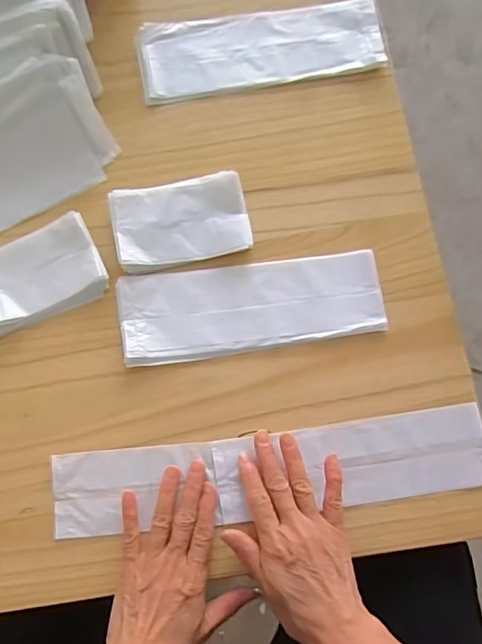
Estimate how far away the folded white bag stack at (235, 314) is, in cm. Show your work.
Opposite edges: (119, 323), (382, 294)
True span: about 25.2 cm
Apparent span = sqrt((382 - 119)^2 + (323 - 294)^2) = 265 px
Focal length: about 510 px
Distance from the camera = focal length * true span / apparent span = 510 * 25.2 / 265 = 48.5 cm
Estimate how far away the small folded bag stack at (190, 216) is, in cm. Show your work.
Opposite edges: (113, 234), (247, 210)
True span: about 13.4 cm
Apparent span = sqrt((247 - 113)^2 + (234 - 210)^2) = 136 px
Distance from the camera = focal length * true span / apparent span = 510 * 13.4 / 136 = 50.2 cm
